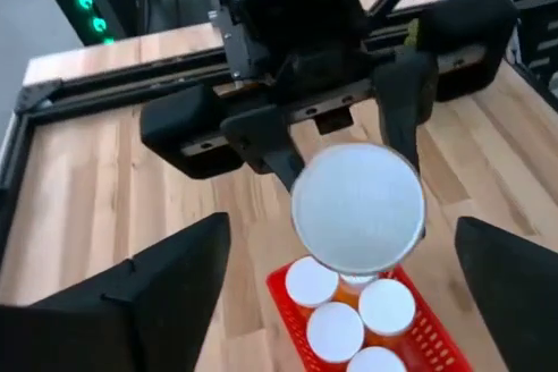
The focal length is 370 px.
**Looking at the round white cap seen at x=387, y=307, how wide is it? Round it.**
Around 4 centimeters.

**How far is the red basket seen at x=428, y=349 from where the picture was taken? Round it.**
Around 32 centimeters.

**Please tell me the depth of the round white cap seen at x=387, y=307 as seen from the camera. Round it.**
Around 30 centimeters.

